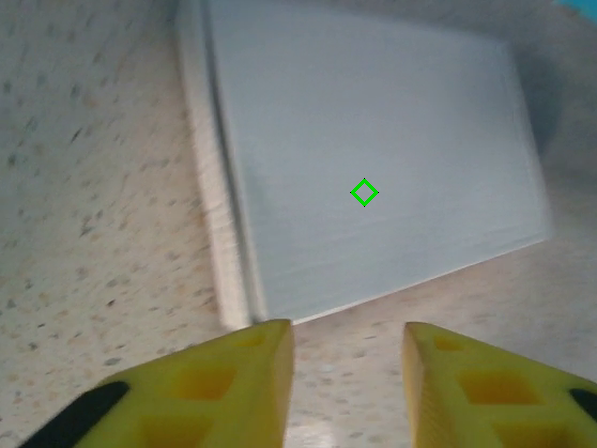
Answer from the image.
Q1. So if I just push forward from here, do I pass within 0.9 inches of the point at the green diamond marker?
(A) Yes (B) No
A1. (A) Yes

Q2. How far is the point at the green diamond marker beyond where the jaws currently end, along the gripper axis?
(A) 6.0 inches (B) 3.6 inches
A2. (B) 3.6 inches

